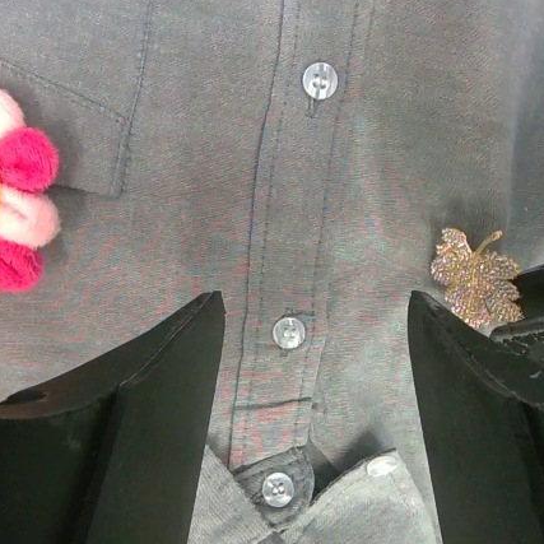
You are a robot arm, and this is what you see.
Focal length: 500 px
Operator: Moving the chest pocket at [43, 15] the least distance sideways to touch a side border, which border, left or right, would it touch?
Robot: left
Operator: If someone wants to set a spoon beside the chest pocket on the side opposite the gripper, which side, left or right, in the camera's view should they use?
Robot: left
